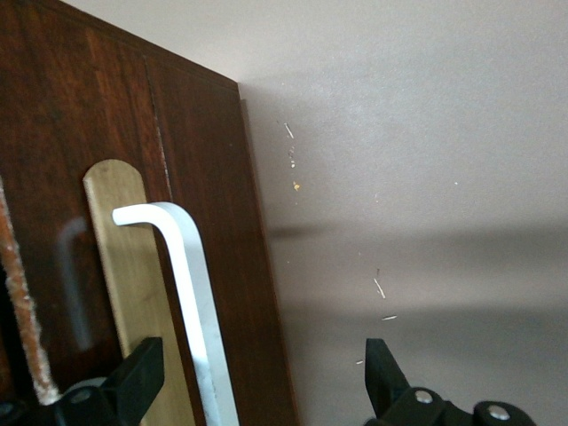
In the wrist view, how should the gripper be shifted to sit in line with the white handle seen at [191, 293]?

left: 2.7 cm and up: 3.5 cm

